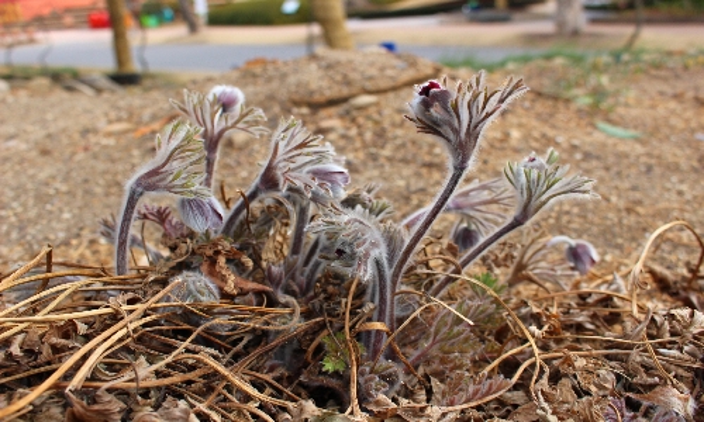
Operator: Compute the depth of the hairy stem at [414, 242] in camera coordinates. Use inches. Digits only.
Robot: 18.9
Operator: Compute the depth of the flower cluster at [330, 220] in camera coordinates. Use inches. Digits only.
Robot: 18.7
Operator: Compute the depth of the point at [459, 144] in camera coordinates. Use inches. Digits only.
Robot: 18.6
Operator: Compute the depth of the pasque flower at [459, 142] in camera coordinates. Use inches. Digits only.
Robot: 18.6
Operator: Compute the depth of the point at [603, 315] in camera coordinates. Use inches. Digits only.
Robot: 21.6
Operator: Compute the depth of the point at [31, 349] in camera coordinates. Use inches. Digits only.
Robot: 18.5
